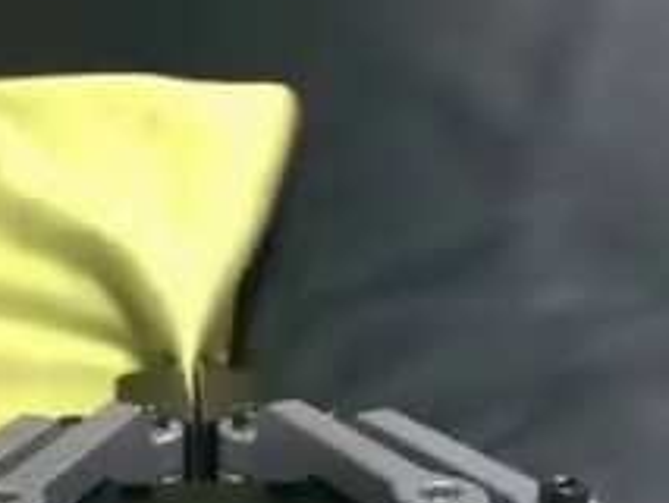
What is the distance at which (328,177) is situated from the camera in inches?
11.80

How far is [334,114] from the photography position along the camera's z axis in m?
0.32

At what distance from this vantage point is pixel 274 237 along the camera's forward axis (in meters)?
0.29

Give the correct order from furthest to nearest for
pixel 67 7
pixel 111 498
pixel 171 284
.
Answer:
1. pixel 67 7
2. pixel 171 284
3. pixel 111 498

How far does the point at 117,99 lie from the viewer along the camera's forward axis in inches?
11.37

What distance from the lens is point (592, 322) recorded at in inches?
9.75

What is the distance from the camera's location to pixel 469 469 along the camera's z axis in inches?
6.81

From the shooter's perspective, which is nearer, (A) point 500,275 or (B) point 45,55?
(A) point 500,275

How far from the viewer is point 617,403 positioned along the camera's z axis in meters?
0.23

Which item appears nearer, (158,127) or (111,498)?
(111,498)

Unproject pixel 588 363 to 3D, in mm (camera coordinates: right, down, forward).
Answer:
(53, 23, 240)

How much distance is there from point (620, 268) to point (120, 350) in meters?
0.12

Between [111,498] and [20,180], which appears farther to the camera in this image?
[20,180]

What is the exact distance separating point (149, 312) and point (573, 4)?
0.17 m

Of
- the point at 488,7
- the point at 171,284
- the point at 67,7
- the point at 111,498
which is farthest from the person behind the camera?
the point at 67,7

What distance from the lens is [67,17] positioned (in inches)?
15.78

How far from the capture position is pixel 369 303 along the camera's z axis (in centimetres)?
26.3

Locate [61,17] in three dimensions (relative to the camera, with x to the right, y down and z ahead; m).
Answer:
(-0.110, -0.094, 0.402)

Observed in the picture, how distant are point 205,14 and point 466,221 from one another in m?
0.15

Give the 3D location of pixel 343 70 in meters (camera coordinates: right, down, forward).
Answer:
(0.002, -0.058, 0.337)

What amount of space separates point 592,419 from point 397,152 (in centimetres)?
10.2

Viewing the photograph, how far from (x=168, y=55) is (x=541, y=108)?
0.445 feet
